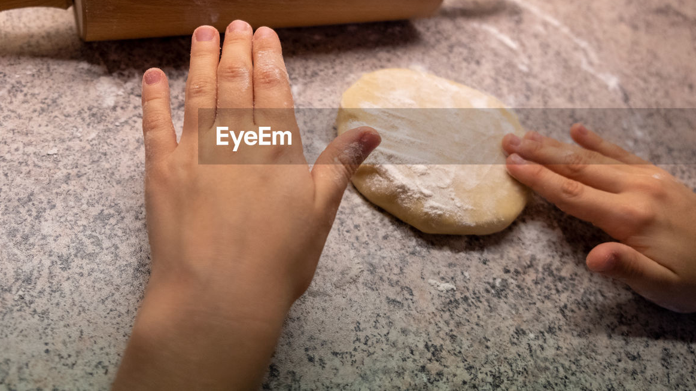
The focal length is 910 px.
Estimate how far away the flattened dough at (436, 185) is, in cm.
55.4
